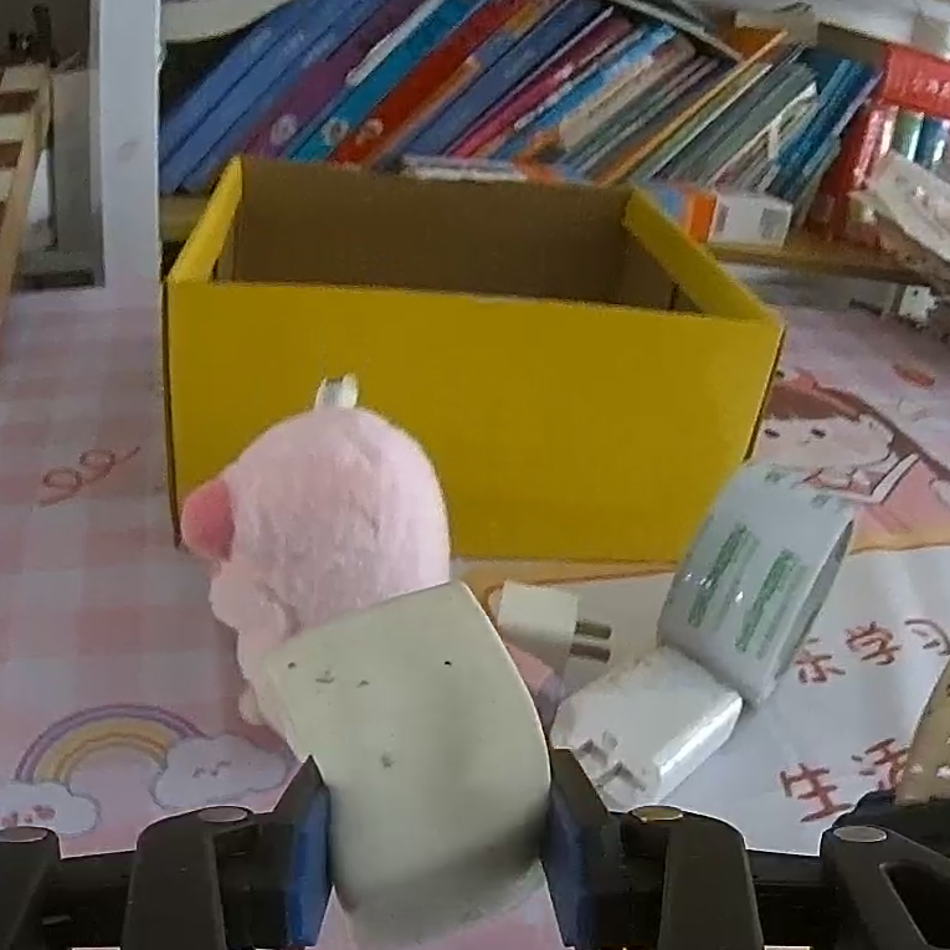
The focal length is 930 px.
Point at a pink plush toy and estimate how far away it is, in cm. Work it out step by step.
Position in the image: (323, 524)
Endpoints: (212, 568), (427, 460)
Span in the image = sqrt((427 - 212)**2 + (568 - 460)**2) = 241 px
Physical span ~ 7.1 cm
Distance = focal length * physical span / span in the image = 930 * 7.1 / 241 = 27.4 cm
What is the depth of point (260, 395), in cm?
34.1
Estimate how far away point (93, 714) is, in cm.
30.0
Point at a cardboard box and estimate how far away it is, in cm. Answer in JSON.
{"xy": [579, 366], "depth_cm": 34.5}
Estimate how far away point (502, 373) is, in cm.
34.3
